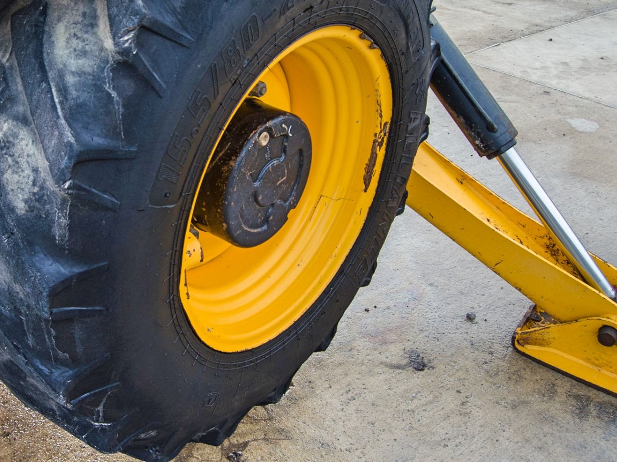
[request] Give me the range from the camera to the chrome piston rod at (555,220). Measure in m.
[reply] 2.27 meters
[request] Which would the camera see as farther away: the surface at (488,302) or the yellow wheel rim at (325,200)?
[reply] the surface at (488,302)
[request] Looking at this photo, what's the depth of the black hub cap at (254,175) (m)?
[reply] 1.81 meters
